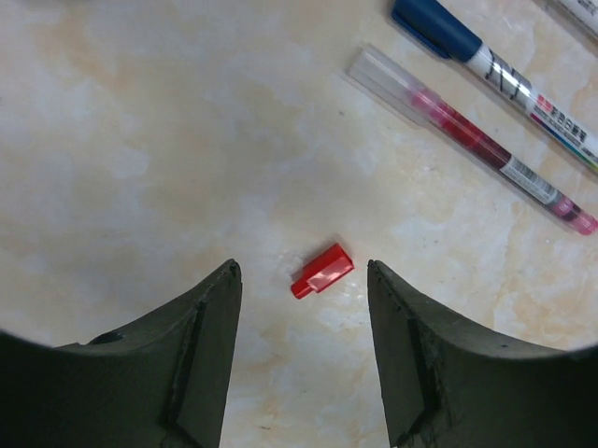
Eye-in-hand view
I need to move sideways to line up with the blue-capped white plastic pen at (426, 19), and the move is two inches to the right.
Along where the gripper points, the separation between its tips and the blue-capped white plastic pen at (426, 19) is three inches.
